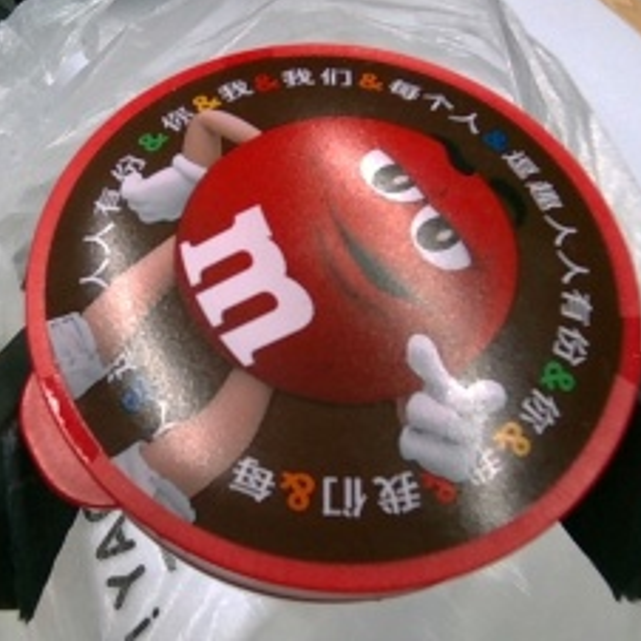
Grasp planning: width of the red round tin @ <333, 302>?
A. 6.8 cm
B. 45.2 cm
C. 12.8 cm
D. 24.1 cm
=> A
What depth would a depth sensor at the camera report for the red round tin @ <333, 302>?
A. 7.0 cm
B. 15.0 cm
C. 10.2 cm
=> A
